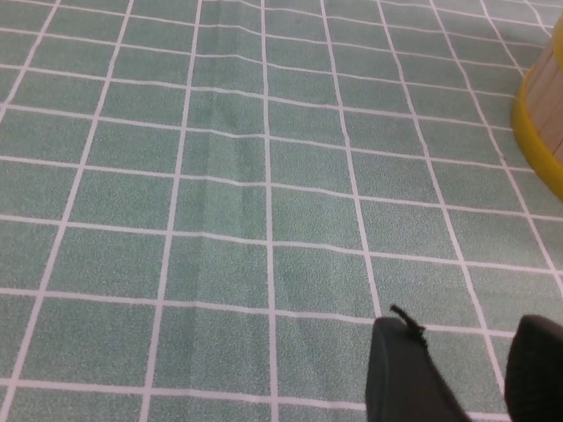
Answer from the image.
How far back from the lens is the point at (271, 299) (inches)? Answer in JSON. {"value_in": 10.9}
Estimate depth: the point at (460, 5). Give it in inches. Answer in JSON. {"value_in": 22.5}
Depth to the point at (363, 115), please. Give it in inches. Answer in JSON. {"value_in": 16.0}
